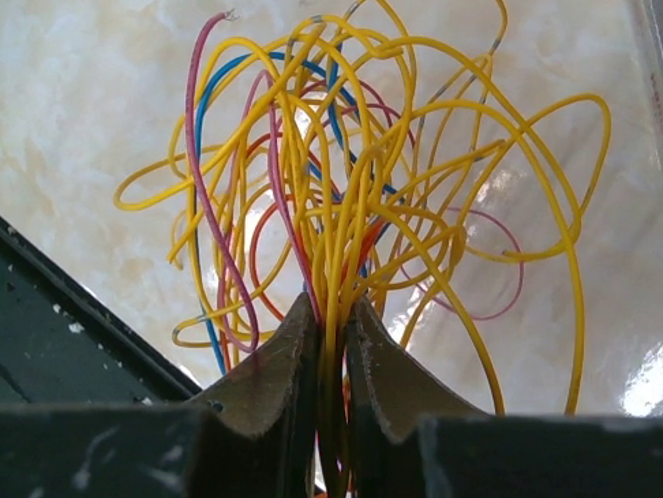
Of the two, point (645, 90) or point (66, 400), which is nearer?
point (645, 90)

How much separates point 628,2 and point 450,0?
0.070 metres

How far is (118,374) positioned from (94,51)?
0.183 metres

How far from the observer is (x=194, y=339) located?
0.286 meters

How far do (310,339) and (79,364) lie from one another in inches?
10.13

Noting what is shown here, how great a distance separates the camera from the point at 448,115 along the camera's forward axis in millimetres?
216

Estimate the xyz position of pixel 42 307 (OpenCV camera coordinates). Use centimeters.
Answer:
(-17.3, 3.5, 32.6)

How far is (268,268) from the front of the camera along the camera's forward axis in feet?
0.872

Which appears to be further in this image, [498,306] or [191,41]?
[191,41]

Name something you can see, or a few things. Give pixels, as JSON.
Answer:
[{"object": "yellow cables", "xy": [363, 172]}]

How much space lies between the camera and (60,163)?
0.316m

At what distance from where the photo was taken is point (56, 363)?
1.057 feet

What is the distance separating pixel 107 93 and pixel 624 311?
281 mm

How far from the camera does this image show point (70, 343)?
0.319 metres

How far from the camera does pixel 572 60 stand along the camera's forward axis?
0.680 ft

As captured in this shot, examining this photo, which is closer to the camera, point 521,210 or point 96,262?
point 521,210

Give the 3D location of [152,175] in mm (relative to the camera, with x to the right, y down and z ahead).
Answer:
(-97, -40, 291)

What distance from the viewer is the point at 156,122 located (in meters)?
0.287
